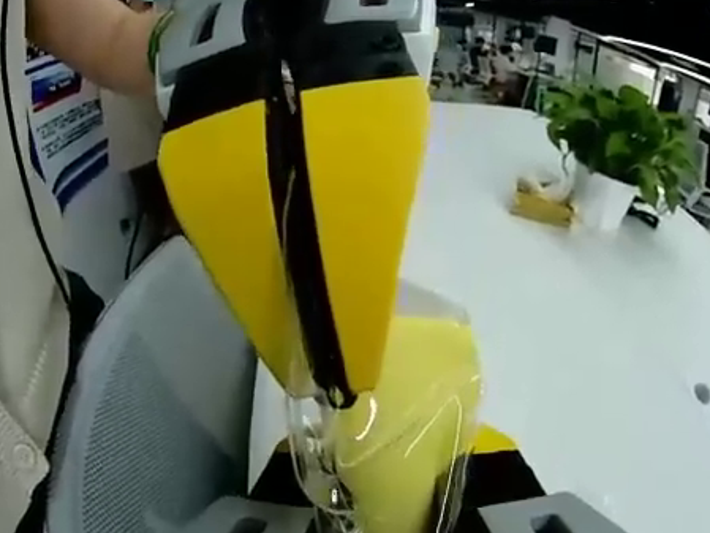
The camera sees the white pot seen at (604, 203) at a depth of 52.9 cm.
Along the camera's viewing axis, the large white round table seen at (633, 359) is 32.8 cm out.
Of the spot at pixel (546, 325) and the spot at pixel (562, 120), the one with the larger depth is the spot at pixel (562, 120).
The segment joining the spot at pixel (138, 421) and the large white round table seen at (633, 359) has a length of 58.9 cm.
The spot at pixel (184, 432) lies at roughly 27.1 cm from the camera.
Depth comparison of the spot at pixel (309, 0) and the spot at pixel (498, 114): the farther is the spot at pixel (498, 114).
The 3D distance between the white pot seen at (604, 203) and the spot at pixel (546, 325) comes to 34.6 cm.
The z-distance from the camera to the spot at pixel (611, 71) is 363.0 cm.
